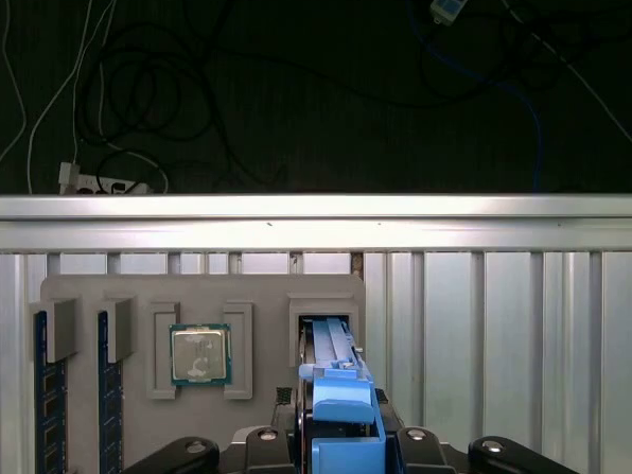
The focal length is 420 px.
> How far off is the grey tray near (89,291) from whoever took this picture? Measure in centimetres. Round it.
I'd say 26 centimetres.
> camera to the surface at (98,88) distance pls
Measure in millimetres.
I'd say 1116 millimetres.
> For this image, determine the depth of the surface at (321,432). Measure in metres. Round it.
Approximately 0.13 metres.
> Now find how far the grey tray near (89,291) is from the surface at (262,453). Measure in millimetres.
Somewhere around 212 millimetres.
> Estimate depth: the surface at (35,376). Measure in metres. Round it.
I'd estimate 0.23 metres.
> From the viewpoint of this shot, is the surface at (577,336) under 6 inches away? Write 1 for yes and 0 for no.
0
